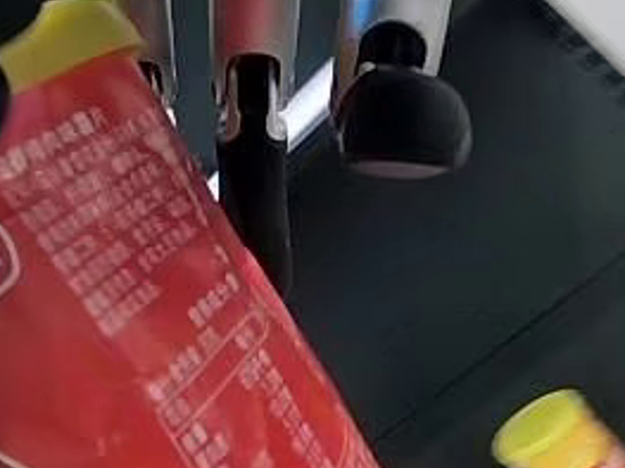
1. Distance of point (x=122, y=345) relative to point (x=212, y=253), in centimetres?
1.8
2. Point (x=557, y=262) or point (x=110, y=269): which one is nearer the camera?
point (x=110, y=269)
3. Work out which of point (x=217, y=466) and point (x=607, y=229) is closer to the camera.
point (x=217, y=466)
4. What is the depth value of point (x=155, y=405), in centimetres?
8.5
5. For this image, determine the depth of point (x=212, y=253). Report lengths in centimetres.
9.7
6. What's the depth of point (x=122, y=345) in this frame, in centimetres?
8.4
